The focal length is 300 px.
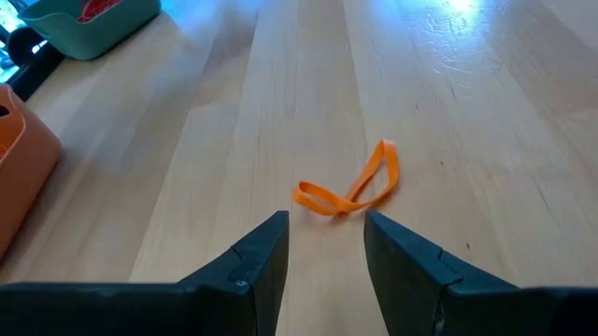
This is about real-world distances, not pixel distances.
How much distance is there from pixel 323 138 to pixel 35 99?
365 mm

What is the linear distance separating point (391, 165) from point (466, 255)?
5.7cm

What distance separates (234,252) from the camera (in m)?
0.071

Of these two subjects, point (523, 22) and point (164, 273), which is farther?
point (523, 22)

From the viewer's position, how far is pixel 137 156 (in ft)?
0.760

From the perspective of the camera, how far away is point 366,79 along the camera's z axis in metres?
0.217

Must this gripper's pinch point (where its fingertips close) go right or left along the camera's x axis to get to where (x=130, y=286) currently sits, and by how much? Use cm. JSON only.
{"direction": "left", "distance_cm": 3.0}

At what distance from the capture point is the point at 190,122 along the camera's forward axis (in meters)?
0.241

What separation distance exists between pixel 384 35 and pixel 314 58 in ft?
0.194

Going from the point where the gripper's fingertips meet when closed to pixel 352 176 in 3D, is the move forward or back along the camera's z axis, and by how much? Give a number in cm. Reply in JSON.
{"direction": "forward", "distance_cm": 6.0}

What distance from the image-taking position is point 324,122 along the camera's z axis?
202 mm

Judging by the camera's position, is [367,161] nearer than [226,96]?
Yes

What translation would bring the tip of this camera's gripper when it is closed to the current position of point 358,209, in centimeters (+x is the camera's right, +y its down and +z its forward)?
(1.9, 0.1, 4.5)

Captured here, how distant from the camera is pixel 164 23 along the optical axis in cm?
38.8

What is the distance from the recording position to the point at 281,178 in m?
0.182

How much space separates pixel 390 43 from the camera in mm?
237

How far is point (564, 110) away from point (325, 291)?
0.158 meters

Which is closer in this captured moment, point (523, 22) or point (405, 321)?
point (405, 321)

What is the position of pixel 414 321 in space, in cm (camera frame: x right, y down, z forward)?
(2.6, 3.5, 7.0)

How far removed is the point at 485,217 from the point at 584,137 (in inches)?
2.69

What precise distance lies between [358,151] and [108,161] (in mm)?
195

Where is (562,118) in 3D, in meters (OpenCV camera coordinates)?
(0.137, -0.028, 0.157)

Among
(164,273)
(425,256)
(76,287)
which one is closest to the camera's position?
(76,287)

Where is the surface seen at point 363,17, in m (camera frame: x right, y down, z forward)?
(0.056, -0.138, 0.270)

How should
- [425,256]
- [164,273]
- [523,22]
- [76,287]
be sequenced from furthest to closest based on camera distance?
[523,22], [164,273], [425,256], [76,287]

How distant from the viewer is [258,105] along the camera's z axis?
0.756 ft

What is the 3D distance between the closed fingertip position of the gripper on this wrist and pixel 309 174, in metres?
0.071
